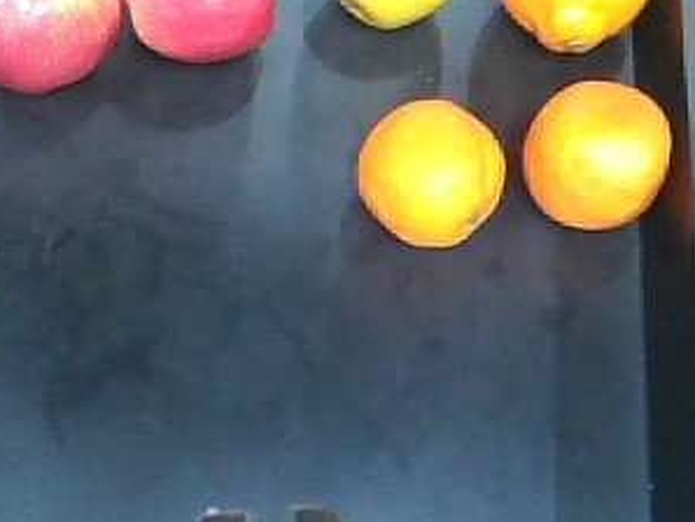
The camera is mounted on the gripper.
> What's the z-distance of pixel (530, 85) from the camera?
Around 686 millimetres
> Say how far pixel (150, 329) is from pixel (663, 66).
Around 310 millimetres
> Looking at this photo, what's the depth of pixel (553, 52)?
Around 699 millimetres
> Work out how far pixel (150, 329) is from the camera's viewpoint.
Around 582 millimetres
